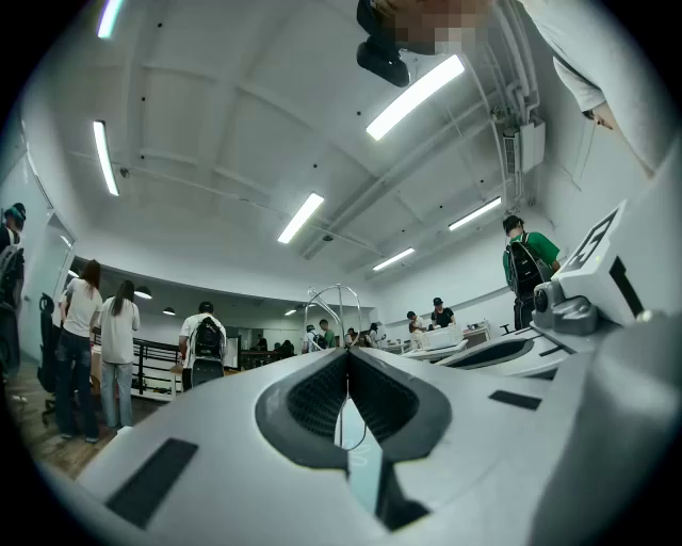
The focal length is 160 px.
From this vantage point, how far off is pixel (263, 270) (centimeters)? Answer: approximately 366.6 cm
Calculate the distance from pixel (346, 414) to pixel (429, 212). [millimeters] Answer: approximately 4142 mm
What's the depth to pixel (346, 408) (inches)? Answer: approximately 23.4 in
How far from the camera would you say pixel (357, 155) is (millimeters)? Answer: approximately 2364 mm
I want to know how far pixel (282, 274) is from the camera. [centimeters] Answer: approximately 394.4 cm
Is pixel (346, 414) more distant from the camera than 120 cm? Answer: nope
